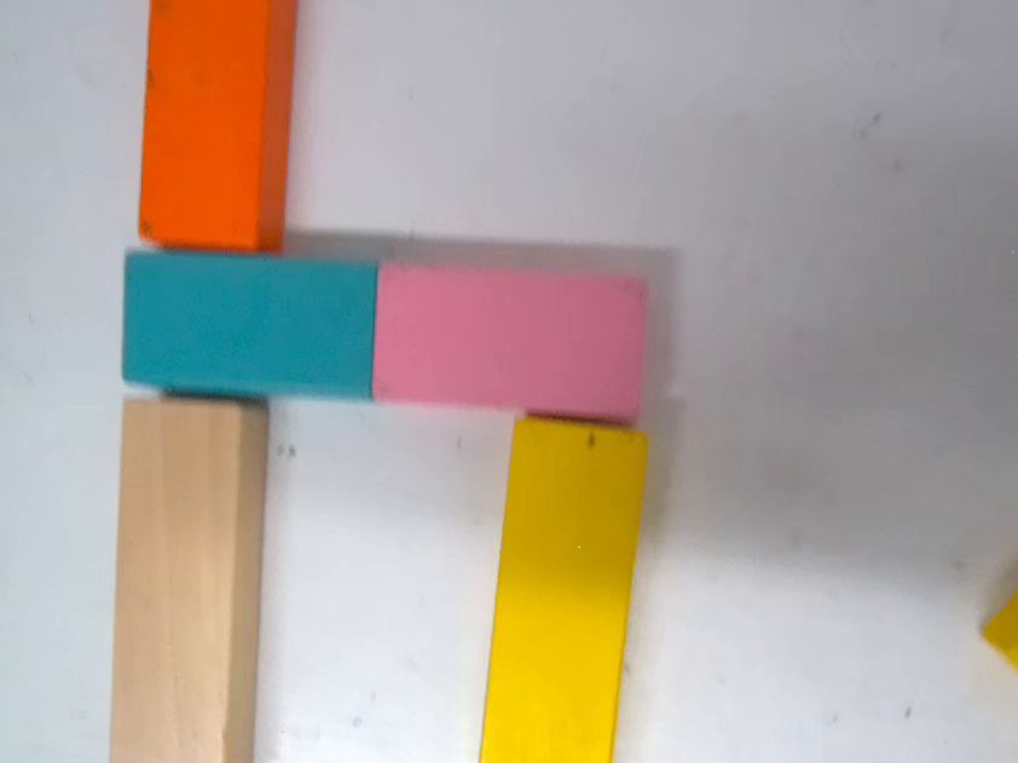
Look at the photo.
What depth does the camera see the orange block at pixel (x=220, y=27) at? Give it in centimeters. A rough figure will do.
18 cm
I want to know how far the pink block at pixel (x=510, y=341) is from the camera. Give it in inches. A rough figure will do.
7 in
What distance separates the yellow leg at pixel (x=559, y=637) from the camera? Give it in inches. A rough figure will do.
7 in
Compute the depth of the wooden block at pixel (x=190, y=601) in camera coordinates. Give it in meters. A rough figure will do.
0.19 m
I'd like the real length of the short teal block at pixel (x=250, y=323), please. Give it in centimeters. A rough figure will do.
6 cm
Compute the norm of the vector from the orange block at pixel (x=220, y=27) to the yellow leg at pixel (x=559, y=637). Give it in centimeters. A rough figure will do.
15 cm
